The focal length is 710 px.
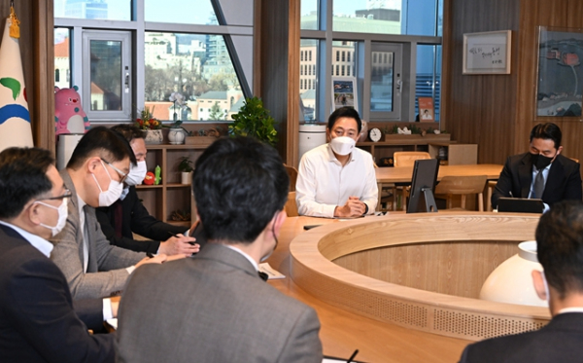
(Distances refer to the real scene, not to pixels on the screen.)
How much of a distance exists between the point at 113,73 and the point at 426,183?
4650 millimetres

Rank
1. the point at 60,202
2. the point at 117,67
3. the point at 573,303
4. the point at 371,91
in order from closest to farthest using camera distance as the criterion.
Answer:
1. the point at 573,303
2. the point at 60,202
3. the point at 117,67
4. the point at 371,91

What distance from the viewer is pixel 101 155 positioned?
299cm

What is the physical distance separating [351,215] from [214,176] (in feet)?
9.67

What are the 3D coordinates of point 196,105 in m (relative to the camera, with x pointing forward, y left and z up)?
(8.59, 1.14, 0.92)

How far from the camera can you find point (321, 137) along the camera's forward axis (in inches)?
324

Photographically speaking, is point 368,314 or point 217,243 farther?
point 368,314

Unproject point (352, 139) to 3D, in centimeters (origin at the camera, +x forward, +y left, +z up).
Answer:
(488, -42, 29)

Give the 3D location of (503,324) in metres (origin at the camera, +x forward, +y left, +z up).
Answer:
(2.21, -0.66, -0.44)

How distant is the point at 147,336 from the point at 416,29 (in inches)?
338

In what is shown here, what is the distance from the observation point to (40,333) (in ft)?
6.56

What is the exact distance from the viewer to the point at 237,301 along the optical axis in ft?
4.81

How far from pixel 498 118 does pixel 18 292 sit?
7650 mm

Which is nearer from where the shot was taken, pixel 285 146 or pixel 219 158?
pixel 219 158

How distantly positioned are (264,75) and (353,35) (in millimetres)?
1365

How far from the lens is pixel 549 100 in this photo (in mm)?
8609

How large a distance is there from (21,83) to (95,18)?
81.1 inches

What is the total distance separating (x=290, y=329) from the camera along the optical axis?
143 cm

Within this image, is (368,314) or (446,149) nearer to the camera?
(368,314)

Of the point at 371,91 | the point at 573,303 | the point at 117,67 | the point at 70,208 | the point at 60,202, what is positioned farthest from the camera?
the point at 371,91

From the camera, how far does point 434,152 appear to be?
30.5ft

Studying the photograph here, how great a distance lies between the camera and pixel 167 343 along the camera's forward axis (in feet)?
4.96

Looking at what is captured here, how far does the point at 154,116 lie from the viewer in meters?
8.34
